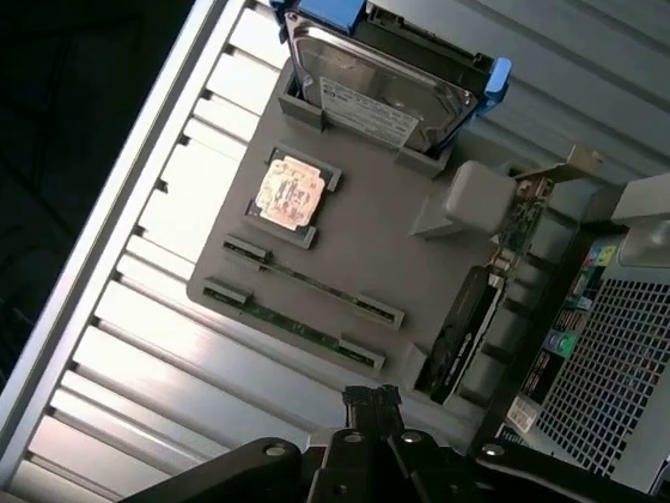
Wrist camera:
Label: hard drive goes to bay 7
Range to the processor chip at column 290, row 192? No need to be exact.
350 millimetres or so.

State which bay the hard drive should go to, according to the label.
The hard drive should go to bay 7.

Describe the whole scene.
Several computer parts sit in a grey holder on a ribbed metallic surface, including a hard drive with blue clips, a square chip, two thin circuit sticks and an expansion card. Part of a computer case with a perforated metal panel and colorful ports is at the right, and a black gripper reaches in from the bottom.

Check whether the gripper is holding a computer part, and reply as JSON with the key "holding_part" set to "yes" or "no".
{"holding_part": "no"}

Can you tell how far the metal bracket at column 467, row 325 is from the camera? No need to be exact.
Somewhere near 293 millimetres.

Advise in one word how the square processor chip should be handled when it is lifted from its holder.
Gently

